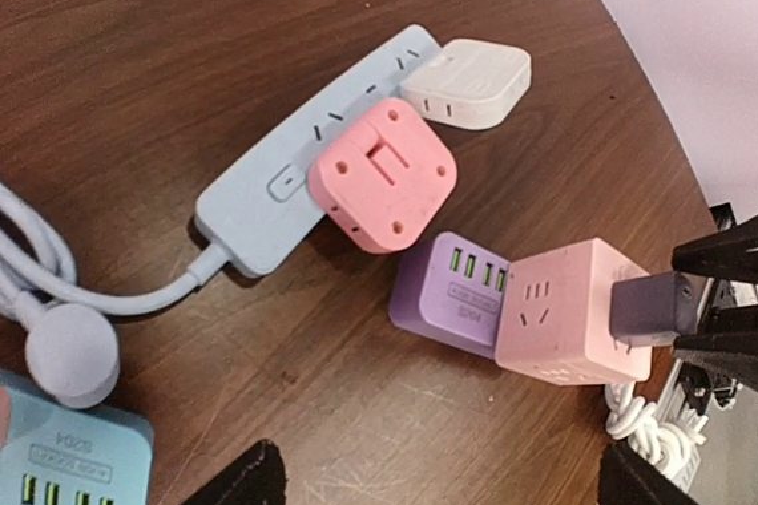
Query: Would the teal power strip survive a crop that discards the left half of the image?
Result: no
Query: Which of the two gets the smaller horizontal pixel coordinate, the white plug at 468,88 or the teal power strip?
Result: the teal power strip
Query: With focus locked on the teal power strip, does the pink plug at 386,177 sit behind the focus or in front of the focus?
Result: behind the focus
